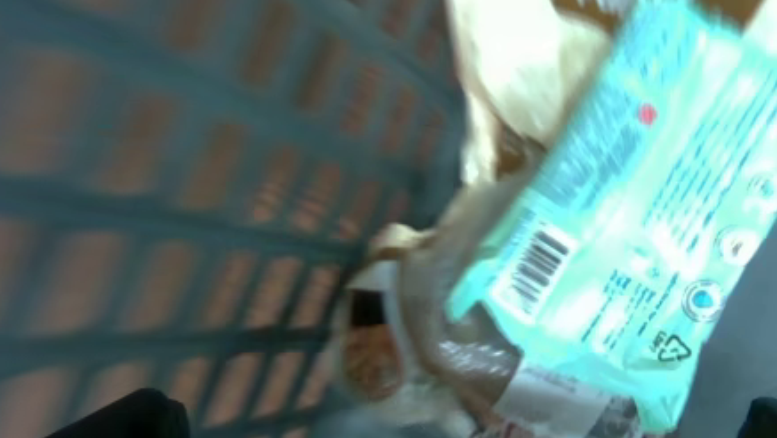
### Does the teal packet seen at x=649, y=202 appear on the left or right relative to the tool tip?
Right, as far as I can tell.

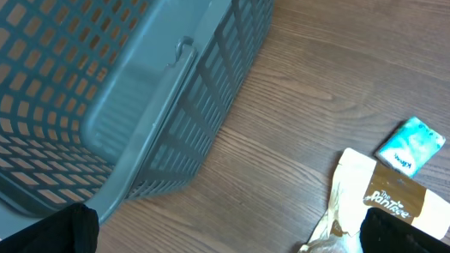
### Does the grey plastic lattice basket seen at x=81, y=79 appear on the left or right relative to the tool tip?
Left, as far as I can tell.

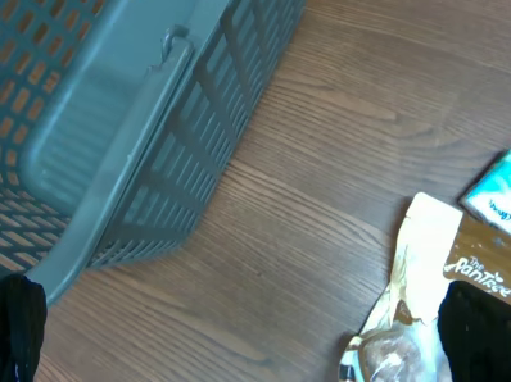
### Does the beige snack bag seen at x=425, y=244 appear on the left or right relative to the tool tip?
Right, as far as I can tell.

